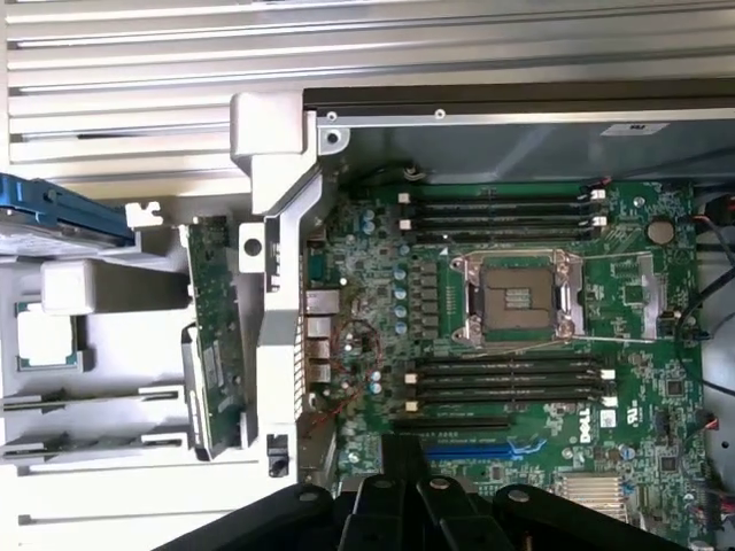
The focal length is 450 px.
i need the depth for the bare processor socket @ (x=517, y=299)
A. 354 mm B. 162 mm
A
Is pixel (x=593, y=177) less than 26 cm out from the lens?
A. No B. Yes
A
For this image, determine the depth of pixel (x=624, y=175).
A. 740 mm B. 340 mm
B
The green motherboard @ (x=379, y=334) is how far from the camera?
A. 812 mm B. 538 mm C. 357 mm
C
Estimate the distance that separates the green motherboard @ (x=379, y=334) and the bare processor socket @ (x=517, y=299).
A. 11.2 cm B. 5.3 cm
A
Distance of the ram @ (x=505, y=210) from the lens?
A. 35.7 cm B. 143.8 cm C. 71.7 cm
A
